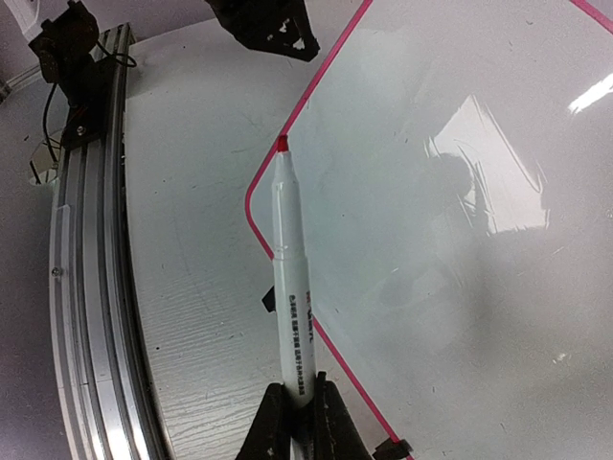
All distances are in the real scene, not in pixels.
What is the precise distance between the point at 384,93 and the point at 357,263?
11.1cm

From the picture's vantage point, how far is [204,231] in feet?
1.047

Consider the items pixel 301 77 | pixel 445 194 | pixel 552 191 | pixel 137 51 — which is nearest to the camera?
pixel 552 191

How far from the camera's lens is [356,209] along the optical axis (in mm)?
213

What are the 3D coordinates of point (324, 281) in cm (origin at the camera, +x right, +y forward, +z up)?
(1.8, 23.9, -3.8)

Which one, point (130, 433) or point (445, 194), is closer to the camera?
point (445, 194)

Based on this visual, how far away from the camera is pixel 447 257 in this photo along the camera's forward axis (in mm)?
175

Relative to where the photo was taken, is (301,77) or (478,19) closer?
(478,19)

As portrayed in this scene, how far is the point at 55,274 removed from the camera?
284mm

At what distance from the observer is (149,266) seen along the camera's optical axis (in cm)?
30.3

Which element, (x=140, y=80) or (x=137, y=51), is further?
(x=137, y=51)

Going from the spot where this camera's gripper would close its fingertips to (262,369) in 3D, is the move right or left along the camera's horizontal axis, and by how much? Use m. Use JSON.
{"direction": "left", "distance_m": 0.034}

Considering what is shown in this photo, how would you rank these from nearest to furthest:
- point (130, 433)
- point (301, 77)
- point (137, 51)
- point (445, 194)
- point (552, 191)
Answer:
point (552, 191) → point (445, 194) → point (130, 433) → point (301, 77) → point (137, 51)

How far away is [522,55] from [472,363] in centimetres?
17.6

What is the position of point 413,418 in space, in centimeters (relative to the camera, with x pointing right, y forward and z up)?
(8.0, 19.7, -13.3)

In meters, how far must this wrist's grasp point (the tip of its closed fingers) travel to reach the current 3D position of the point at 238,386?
0.189

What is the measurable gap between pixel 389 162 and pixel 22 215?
44.0cm

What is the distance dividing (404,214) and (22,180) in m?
0.490

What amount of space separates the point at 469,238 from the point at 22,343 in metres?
0.423

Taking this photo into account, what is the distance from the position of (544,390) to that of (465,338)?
61mm

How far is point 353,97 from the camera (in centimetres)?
20.0

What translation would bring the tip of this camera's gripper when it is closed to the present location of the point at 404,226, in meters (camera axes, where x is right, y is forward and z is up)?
(0.060, 0.098, 0.053)

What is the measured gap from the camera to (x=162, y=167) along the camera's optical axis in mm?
356

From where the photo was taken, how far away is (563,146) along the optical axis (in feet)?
0.404

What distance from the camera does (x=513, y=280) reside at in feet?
0.491

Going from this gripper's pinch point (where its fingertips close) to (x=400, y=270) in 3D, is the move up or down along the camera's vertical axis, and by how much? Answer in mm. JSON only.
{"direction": "up", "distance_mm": 26}

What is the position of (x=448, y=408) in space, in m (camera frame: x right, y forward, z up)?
(0.097, 0.179, -0.117)
